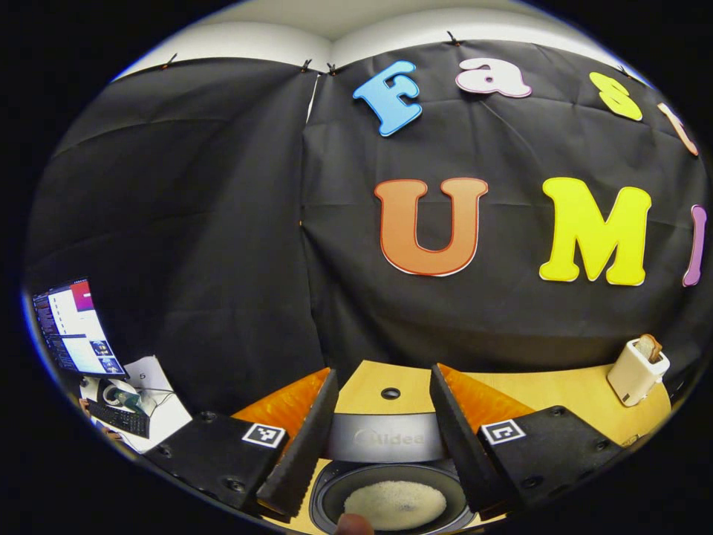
> What's the depth to the spot at [295, 169]? Reply in plain English.
The depth is 72.9 centimetres.
> Quick one: the spot at [568, 231] nearer the lens than the spot at [486, 394]? (Y/N)
N
> what is distance of the spot at [438, 153] to the camera
Reply in plain English.
The camera is 53.9 centimetres from the spot at [438, 153].
> How far would I have to move to get from the spot at [223, 409] to the spot at [568, 231] in a straight line? Reply in plain English.
Looks like 125.2 centimetres.
> Give me the depth of the spot at [369, 401]. Reply in plain English.
Estimated at 51.2 centimetres.
> How much deeper does the spot at [223, 409] sit in the image than the spot at [474, 167]? Reply in plain English.
Just about 14.8 centimetres.
> What's the length of the vector from the spot at [438, 153] to the spot at [486, 394]? Reply in plain English.
About 63.5 centimetres, straight-line.
